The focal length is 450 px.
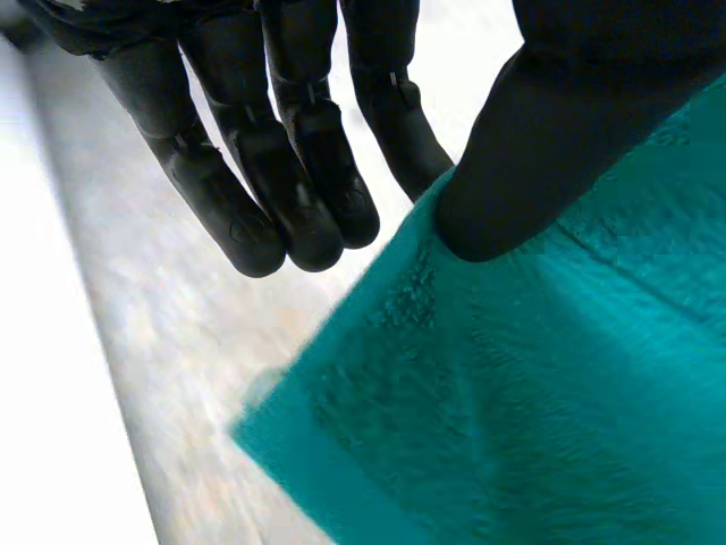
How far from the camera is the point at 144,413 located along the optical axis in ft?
1.84

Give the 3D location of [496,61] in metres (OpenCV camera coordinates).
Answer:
(0.194, -0.315, 0.650)

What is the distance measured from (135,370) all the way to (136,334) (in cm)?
5.0

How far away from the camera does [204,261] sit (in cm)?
62.8

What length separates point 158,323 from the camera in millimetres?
606

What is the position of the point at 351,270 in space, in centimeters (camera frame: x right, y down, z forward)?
(-1.7, -0.7, 57.6)

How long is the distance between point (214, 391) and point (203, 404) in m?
0.02

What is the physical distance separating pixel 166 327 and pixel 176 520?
0.24 m

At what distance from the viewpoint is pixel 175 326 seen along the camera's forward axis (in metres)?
0.60

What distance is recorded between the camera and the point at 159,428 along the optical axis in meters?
0.55

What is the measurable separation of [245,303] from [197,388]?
12.2 centimetres

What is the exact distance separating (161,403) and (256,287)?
7.43 inches

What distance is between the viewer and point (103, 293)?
63.9cm

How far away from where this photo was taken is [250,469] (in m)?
0.52

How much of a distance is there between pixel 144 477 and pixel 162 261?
0.29 m

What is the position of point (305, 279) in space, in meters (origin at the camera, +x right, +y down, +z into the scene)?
(-0.076, 0.005, 0.585)

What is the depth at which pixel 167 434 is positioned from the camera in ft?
1.79

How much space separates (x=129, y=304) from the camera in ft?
2.05
